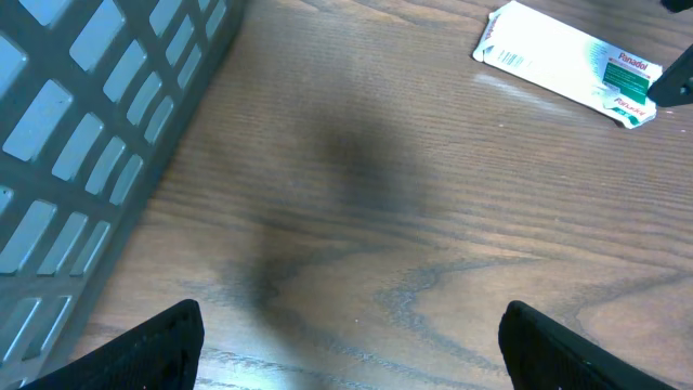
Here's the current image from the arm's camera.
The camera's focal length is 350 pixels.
distance camera the spot at pixel (x=404, y=281)
In centimeters, please.
22.4
Say which is nearer to the lens: the spot at pixel (x=125, y=187) or the spot at pixel (x=432, y=166).
spot at pixel (x=125, y=187)
Who's closer to the camera, the spot at pixel (x=88, y=307) or the spot at pixel (x=627, y=351)?
spot at pixel (x=88, y=307)
Would you say the spot at pixel (x=16, y=27) or the spot at pixel (x=378, y=334) is farther from the camera?
spot at pixel (x=378, y=334)
